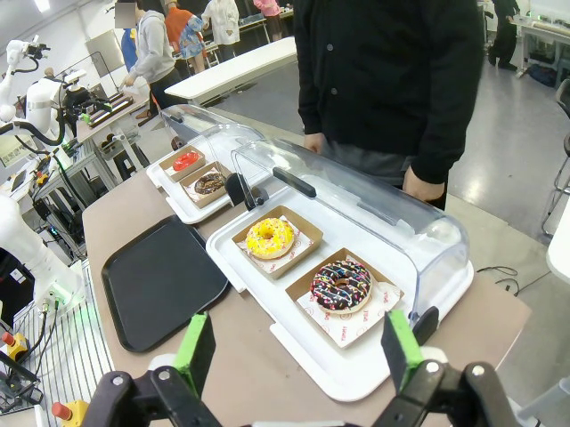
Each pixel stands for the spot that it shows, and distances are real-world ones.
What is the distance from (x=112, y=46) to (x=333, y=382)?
222.60 inches

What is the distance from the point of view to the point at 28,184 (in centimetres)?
196.4

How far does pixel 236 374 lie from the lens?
1.487 ft

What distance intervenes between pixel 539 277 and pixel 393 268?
1223mm

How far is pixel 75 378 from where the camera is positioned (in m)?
0.66

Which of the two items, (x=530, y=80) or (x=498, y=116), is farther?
(x=530, y=80)

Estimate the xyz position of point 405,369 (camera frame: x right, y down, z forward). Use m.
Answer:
(0.042, 0.052, 0.098)

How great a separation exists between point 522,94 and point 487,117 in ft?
2.62

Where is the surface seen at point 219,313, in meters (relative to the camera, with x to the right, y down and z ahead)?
(-0.118, 0.166, 0.548)

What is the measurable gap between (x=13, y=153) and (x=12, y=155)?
2.0cm

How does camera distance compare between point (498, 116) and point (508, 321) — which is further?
point (498, 116)

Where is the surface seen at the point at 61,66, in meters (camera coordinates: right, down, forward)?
(-3.711, -2.552, 3.921)

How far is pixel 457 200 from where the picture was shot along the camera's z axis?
169.1 centimetres

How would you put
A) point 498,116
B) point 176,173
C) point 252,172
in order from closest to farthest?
point 252,172 → point 176,173 → point 498,116

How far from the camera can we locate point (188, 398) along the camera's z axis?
84 millimetres

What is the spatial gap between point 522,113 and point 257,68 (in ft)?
7.58

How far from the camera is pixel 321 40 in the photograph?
0.62 m

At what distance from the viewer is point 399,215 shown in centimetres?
36.8

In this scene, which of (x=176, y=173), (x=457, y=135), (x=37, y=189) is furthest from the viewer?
(x=37, y=189)

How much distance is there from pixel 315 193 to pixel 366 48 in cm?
35.0

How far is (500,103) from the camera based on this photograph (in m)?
2.37

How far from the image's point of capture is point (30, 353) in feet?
2.40

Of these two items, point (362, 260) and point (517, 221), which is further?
point (517, 221)
